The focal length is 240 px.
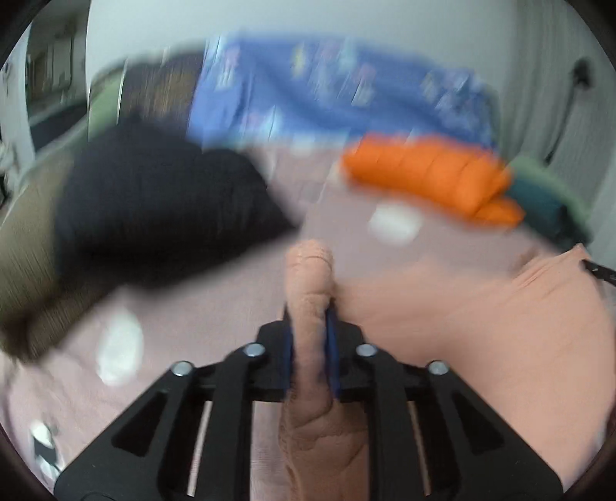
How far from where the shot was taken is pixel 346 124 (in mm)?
851

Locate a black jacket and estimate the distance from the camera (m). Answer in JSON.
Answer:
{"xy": [162, 208], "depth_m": 0.152}

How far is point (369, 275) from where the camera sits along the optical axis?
0.224 metres

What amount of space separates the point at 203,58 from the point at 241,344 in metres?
1.111

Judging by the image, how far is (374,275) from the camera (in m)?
0.224

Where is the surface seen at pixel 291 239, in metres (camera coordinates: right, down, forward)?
(-0.019, -0.007, 0.254)

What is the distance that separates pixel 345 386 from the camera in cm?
6.4

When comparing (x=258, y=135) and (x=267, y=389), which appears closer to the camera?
(x=267, y=389)

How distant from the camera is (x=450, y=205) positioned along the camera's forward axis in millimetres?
320

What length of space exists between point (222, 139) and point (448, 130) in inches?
38.58

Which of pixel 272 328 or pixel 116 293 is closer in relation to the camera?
pixel 272 328

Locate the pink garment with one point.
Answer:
(481,308)

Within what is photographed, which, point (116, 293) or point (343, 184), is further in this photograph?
point (343, 184)

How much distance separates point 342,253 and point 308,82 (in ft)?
2.822

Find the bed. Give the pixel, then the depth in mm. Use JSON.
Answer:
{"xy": [216, 308], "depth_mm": 188}

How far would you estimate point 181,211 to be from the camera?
6.45 inches

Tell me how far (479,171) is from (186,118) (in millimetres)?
991

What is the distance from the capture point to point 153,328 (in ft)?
0.551

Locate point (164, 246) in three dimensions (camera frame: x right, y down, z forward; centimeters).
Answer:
(-11.6, 0.0, 16.6)

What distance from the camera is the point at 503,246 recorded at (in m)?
0.287
